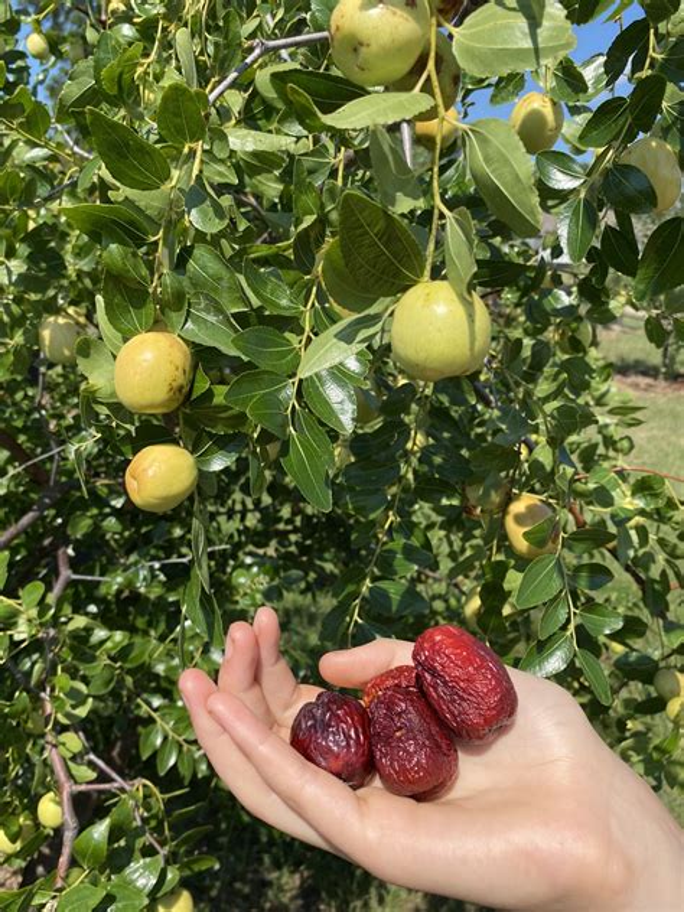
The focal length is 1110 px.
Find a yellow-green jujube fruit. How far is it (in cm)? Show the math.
Pixel: (439, 332)
Opposite edges: (393, 325), (489, 339)
Size in the image = √((489 − 393)² + (339 − 325)²) = 97 px
Real size ≈ 3.8 cm
Depth = focal length × real size ÷ size in the image = 1110 × 3.8 ÷ 97 = 43.5 cm
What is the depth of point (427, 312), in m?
0.42
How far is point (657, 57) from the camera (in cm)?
51.6
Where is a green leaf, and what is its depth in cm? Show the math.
Pixel: (504, 175)
Opposite edges: (479, 120), (530, 235)
Size in the image = √((530 − 479)² + (235 − 120)²) = 126 px
Real size ≈ 4.6 cm
Depth = focal length × real size ÷ size in the image = 1110 × 4.6 ÷ 126 = 40.5 cm
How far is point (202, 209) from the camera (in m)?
0.50
